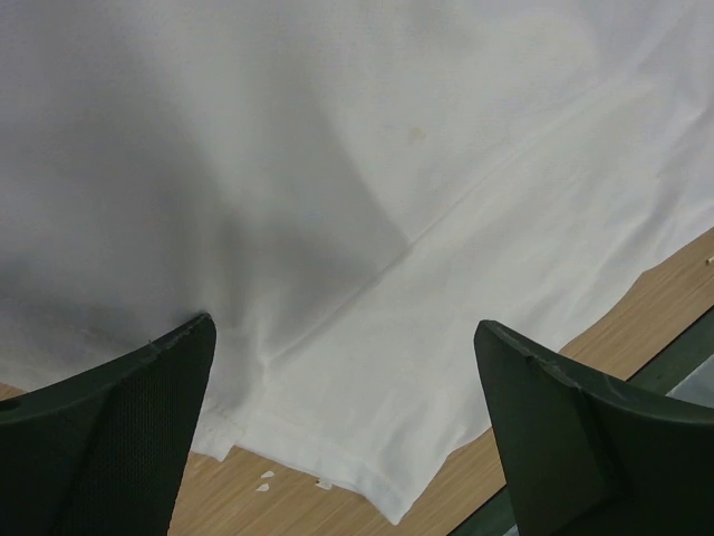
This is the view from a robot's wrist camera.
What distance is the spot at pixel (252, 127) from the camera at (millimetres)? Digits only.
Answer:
125
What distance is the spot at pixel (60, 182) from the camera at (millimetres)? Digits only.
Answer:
110
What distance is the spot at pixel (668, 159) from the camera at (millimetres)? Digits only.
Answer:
237
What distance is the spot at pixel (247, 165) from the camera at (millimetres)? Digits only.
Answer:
130
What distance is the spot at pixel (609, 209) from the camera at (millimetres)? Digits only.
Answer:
237
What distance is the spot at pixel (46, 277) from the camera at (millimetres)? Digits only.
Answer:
120
